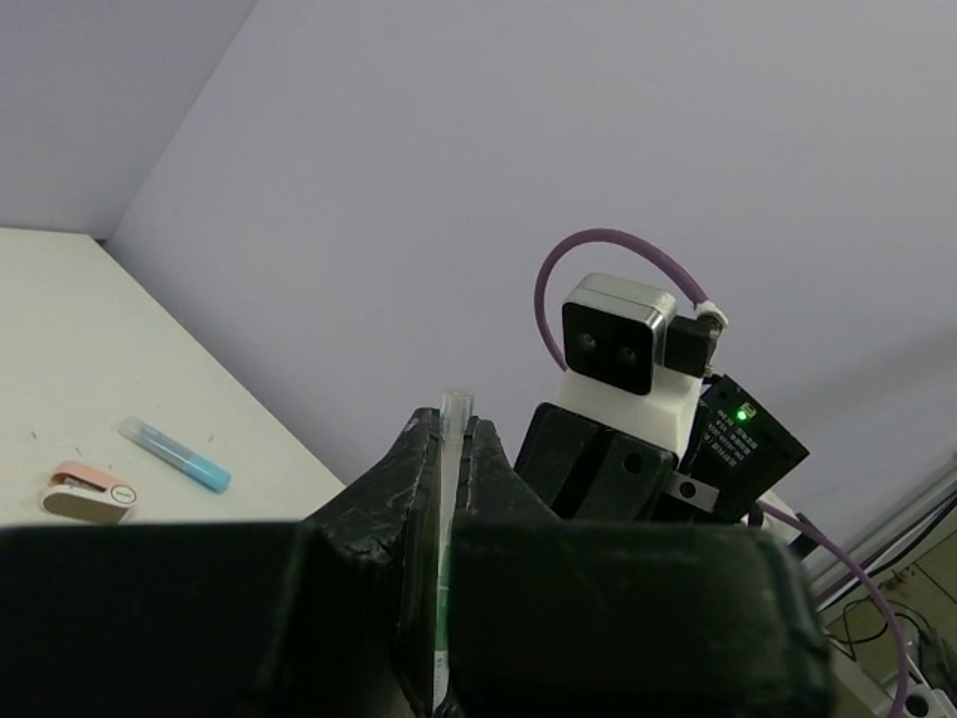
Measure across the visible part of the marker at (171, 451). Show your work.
Physical span ≈ 12.0 cm
Edge pixels: (123, 421), (226, 485)
Span in the image = √((226 − 123)² + (485 − 421)²) = 121 px
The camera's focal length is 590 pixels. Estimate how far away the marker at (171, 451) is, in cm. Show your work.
Distance = focal length × physical span ÷ span in the image = 590 × 12.0 ÷ 121 = 58.5 cm
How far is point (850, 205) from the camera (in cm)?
63.6
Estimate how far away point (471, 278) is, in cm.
74.0
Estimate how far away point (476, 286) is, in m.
0.74
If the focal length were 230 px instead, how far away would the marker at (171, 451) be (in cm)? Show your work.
Distance = focal length × physical span ÷ span in the image = 230 × 12.0 ÷ 121 = 22.8 cm
